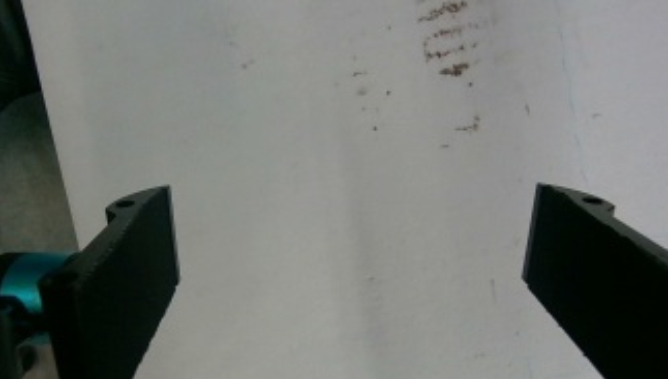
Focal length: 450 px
Operator: nearer the camera? the stains located at x=445, y=32 or point x=164, y=220
Robot: point x=164, y=220
Operator: How much is the distance from the stains located at x=445, y=32 to point x=451, y=63?
Robot: 18 millimeters
Operator: Tell me how far into the scene point x=334, y=369 sits, measured from the camera.
Robot: 274 millimeters
Operator: Judge whether point x=274, y=290 lies more than 200 millimeters away from the camera. (Y/N)
Robot: Y
Operator: Can you tell if point x=23, y=214 is closer to the camera than point x=67, y=117? (Y/N)
Robot: N
Operator: How distant is point x=334, y=369 from point x=67, y=117?
Robot: 221 millimeters
Operator: What distance separates point x=451, y=63 from the camera?
Robot: 261 millimeters
Operator: What is the distance between the camera and point x=468, y=255?
Robot: 270 millimeters
